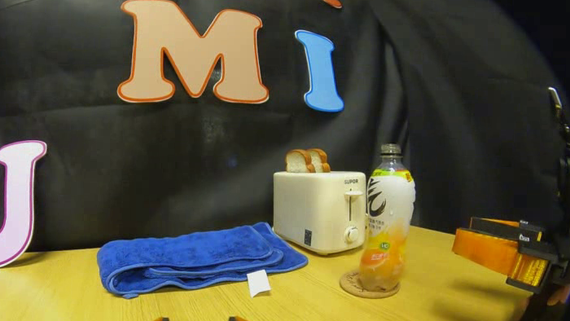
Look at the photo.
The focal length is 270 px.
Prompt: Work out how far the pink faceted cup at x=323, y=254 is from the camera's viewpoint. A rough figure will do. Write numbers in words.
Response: Not found.

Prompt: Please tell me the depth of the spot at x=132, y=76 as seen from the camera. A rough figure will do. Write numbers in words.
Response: Four hundred seventy-two millimetres.

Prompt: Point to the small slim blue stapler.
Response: Not in this picture.

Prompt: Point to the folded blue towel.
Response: x=195, y=259

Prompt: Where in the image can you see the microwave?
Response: No microwave in view.

